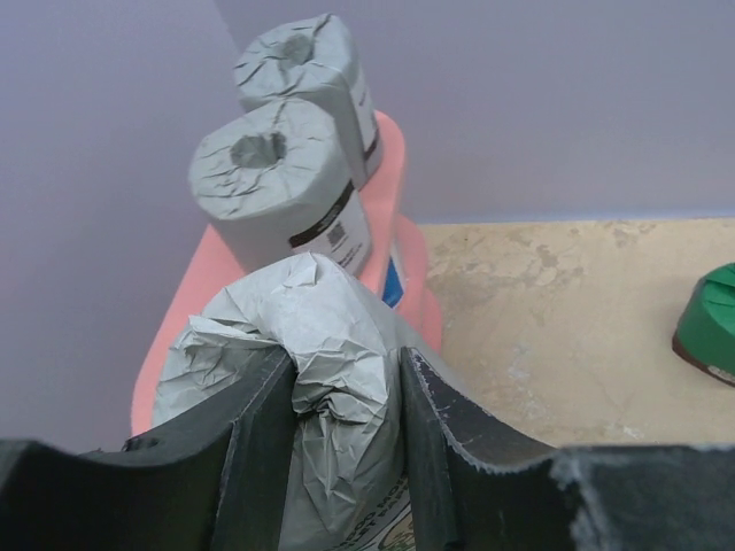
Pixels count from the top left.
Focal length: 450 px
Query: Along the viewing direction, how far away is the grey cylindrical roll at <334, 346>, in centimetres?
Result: 11.8 cm
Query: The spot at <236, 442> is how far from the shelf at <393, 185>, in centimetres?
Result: 34.6 cm
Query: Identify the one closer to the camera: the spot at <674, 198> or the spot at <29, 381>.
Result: the spot at <29, 381>
